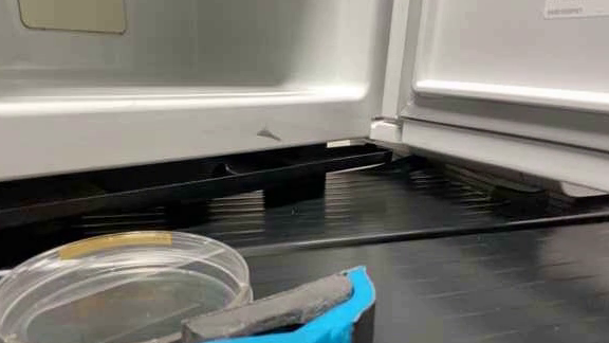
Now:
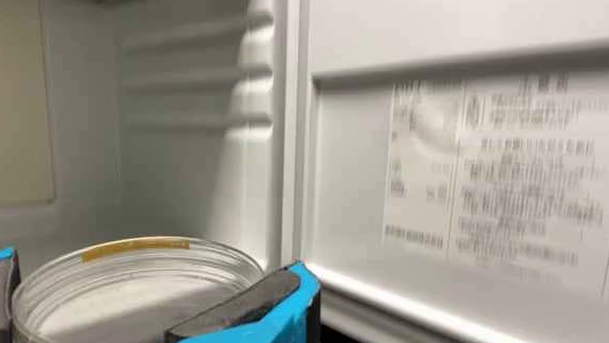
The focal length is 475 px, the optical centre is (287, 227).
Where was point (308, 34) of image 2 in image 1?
out of view
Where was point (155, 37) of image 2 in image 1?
out of view
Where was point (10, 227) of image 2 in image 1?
[80, 55]
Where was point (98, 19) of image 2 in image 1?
out of view
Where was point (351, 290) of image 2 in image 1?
[482, 99]
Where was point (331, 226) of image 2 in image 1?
[459, 20]
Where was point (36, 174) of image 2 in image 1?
out of view
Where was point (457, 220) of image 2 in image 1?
out of view
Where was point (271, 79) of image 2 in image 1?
out of view
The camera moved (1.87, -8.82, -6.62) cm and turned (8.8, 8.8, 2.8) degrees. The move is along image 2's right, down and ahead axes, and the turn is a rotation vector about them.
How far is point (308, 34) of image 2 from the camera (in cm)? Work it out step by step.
Match in image 1: out of view, so can't triangulate
Depth by eye ~ 40.0 cm
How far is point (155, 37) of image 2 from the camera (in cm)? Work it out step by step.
Match in image 1: out of view, so can't triangulate
Depth by eye ~ 55.2 cm
